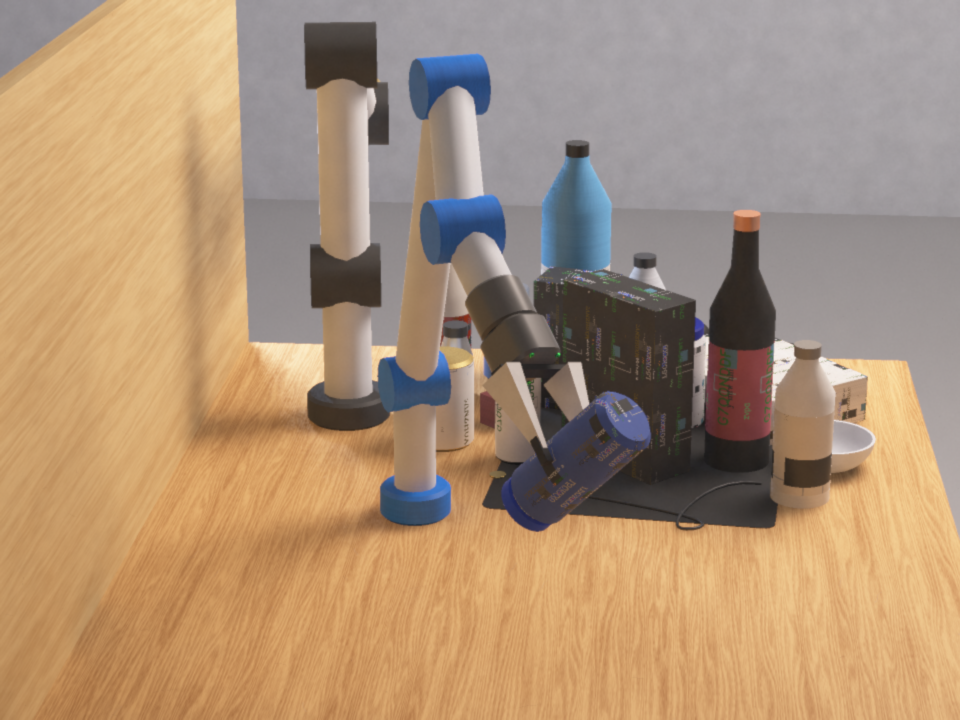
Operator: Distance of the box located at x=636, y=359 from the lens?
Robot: 8.0 ft
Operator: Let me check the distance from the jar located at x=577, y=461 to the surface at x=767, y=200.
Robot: 14.0 ft
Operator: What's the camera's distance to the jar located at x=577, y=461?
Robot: 6.2 ft
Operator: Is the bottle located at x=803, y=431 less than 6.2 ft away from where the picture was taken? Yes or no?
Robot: no
